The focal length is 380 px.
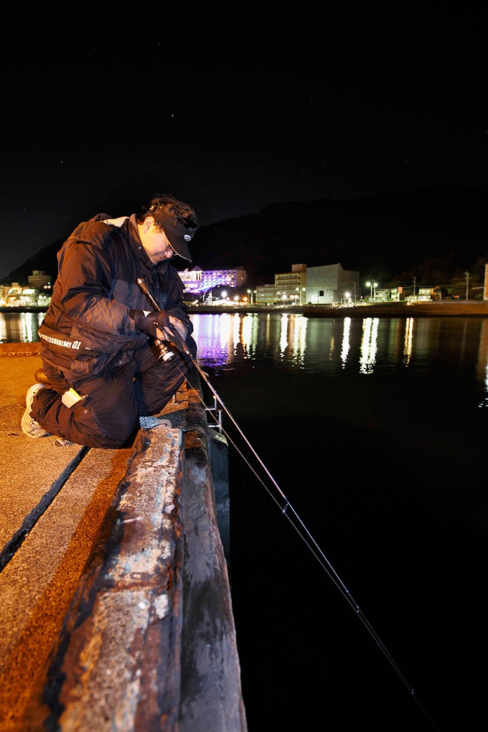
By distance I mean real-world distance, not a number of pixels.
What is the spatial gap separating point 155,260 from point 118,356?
0.86 m

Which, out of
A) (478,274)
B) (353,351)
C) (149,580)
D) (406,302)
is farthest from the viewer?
(478,274)

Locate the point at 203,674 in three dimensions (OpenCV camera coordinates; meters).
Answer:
(-0.12, 0.89, 1.08)

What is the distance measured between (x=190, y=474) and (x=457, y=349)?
19.6m

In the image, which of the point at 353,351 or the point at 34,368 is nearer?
the point at 34,368

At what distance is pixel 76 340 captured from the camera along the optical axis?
2.61 m

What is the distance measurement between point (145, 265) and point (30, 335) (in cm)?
3249

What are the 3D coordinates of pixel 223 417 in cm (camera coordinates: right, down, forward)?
(-43, 108, 794)

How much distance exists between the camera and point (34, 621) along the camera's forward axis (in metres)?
1.28

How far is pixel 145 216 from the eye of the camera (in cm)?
298

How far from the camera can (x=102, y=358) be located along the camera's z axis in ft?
8.88

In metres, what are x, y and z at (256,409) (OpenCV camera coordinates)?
(0.28, 0.99, 8.56)

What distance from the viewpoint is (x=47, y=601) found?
1365 millimetres

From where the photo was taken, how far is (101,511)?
76.3 inches

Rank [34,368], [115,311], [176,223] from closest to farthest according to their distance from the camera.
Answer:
[115,311] → [176,223] → [34,368]

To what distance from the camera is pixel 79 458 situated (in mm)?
2605

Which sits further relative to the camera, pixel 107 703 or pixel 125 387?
pixel 125 387

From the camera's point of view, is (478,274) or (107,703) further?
(478,274)

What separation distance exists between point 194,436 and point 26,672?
5.71ft

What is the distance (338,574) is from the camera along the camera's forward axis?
11.3 ft

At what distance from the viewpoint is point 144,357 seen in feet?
11.3

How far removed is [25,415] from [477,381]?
11.9 m

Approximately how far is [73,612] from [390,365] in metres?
14.5
